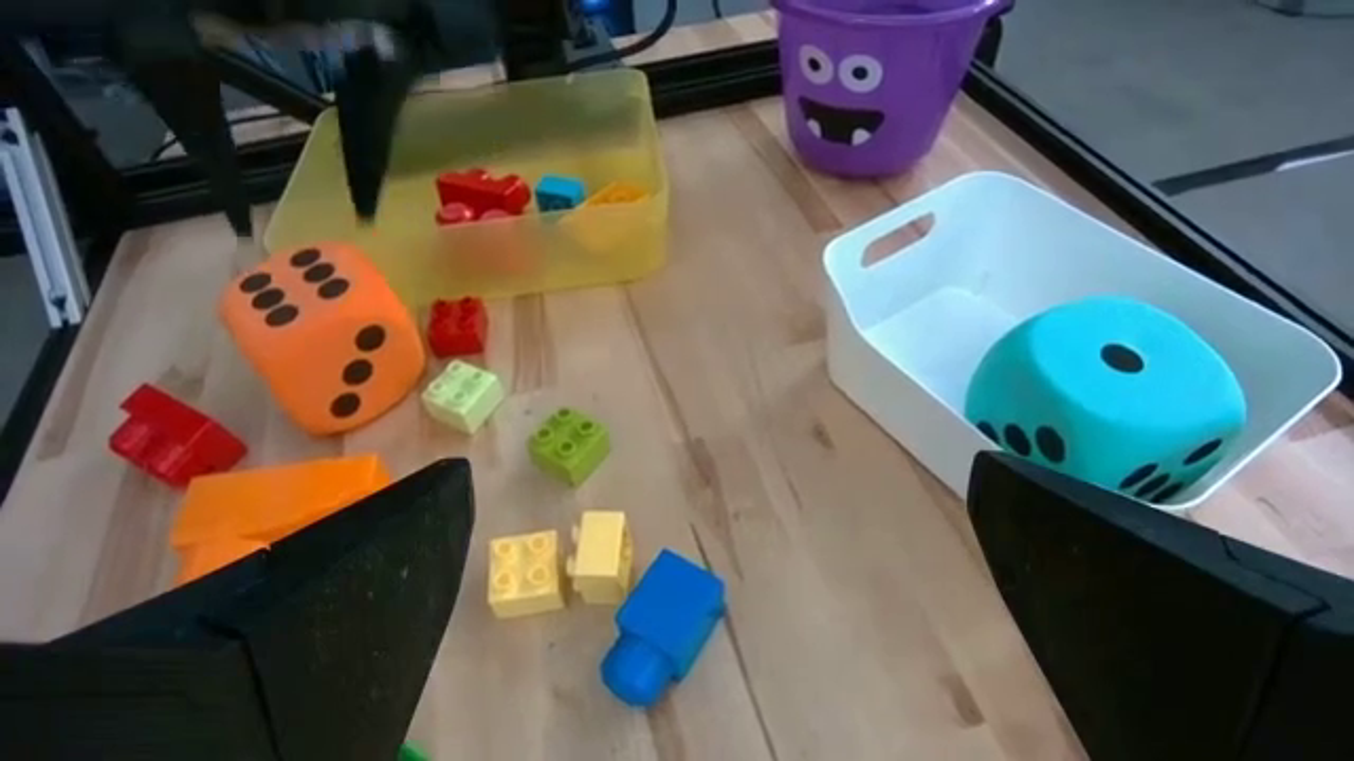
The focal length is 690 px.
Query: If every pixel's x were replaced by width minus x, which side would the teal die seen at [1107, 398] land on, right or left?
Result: Left.
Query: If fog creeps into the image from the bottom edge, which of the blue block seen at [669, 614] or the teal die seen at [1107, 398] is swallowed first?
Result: The blue block.
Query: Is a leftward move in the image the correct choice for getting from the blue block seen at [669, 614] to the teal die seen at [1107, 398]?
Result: No.
